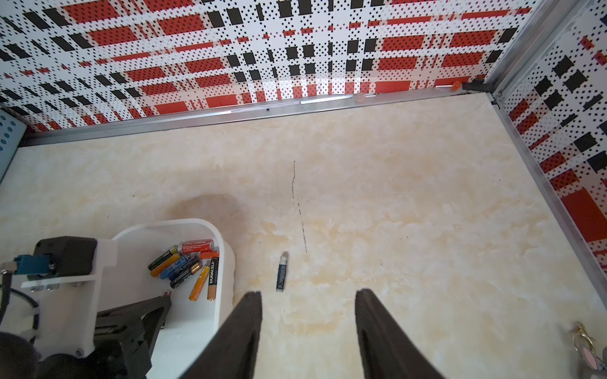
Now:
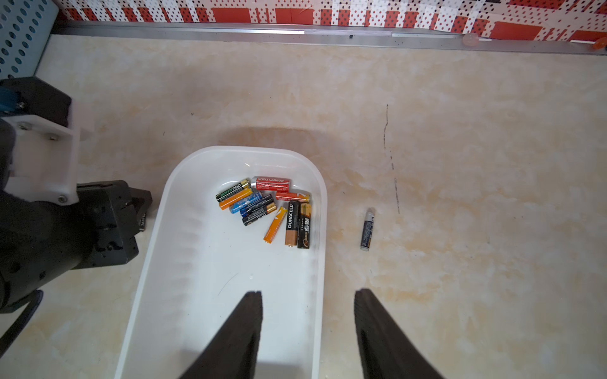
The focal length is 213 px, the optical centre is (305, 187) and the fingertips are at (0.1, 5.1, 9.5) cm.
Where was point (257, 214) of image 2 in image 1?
[183, 276]
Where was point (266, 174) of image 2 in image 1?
[191, 239]
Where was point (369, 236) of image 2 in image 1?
[284, 278]
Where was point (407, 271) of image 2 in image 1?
[315, 304]
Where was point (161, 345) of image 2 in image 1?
out of view
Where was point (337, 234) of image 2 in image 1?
[254, 281]
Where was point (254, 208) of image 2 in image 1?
[180, 271]
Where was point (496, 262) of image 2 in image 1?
[389, 281]
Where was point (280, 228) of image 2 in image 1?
[204, 285]
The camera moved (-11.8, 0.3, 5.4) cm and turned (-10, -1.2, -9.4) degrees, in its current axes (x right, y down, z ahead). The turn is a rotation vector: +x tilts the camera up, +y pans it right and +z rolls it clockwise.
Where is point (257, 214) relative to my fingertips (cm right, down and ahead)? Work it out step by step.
Same point in image 1: (183, 276)
Lens distortion: small
With the camera's turn undone = (183, 276) rotated by (10, 1.2, 9.4) degrees = (185, 215)
Disparity in x = 185 - 257 = -72 px
Pixels from centre = 185 - 305 = -120 px
Depth = (focal length * move right - pixels from centre * move ahead) / disparity = (213 * (-11.8) - (-120) * 5.4) / (-72) = (-2513.4 - (-648)) / (-72) = -1865.4 / (-72) = 25.9 cm
Right of the camera = (x - centre x) * depth / focal length = (257 - 305) * 25.9 / 213 = -5.8 cm
Down from the camera = (y - centre y) * depth / focal length = (214 - 187) * 25.9 / 213 = 3.3 cm
Offset = (right, down, depth) - fingertips = (-5.8, 3.3, 25.9) - (0.1, 5.1, 9.5) = (-5.9, -1.8, 16.4) cm
Between the fingers? no
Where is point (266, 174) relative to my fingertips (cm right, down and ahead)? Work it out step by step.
Same point in image 1: (191, 239)
Lens distortion: small
With the camera's turn undone = (191, 239) rotated by (10, 1.2, 9.4) degrees = (195, 182)
Disparity in x = 195 - 266 = -71 px
Pixels from centre = 195 - 305 = -110 px
Depth = (focal length * move right - pixels from centre * move ahead) / disparity = (213 * (-11.8) - (-110) * 5.4) / (-71) = (-2513.4 - (-594)) / (-71) = -1919.4 / (-71) = 27.0 cm
Right of the camera: about -4.8 cm
Down from the camera: about -1.4 cm
Offset = (right, down, depth) - fingertips = (-4.8, -1.4, 27.0) - (0.1, 5.1, 9.5) = (-4.9, -6.5, 17.5) cm
Between the fingers? no
